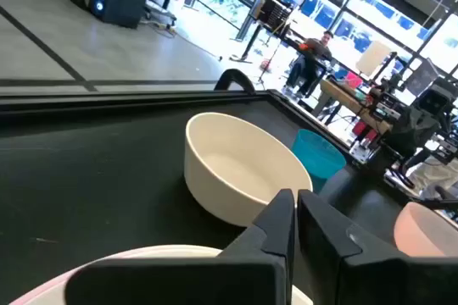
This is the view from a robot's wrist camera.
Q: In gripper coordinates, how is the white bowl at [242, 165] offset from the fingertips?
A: Left: 5.5 centimeters, then down: 10.5 centimeters, then forward: 29.8 centimeters.
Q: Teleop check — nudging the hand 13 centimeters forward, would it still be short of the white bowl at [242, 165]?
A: Yes.
